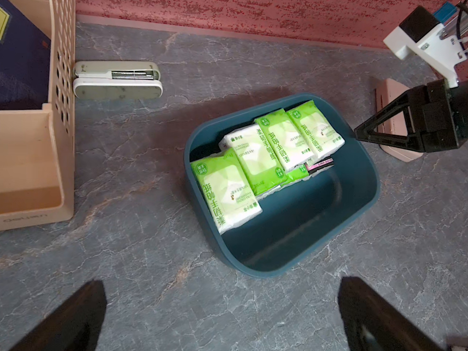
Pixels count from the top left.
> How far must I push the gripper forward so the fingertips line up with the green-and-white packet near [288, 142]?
Around 0.218 meters forward.
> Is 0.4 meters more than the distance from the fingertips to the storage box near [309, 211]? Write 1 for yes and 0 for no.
1
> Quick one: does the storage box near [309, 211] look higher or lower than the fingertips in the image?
The storage box near [309, 211] is higher in the image.
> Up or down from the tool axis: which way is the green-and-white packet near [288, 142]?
It's down.
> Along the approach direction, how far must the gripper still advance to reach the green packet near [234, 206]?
It's 0.136 meters.
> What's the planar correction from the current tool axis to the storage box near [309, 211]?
The sideways and vertical offset from the gripper's axis to the storage box near [309, 211] is 0.121 meters right and 0.138 meters down.
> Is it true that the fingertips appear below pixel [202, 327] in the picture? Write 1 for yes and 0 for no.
0.
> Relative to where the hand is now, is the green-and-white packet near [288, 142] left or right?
Confirmed: right.
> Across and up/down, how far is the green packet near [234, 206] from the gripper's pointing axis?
It's 0.011 meters right and 0.071 meters down in the gripper's frame.
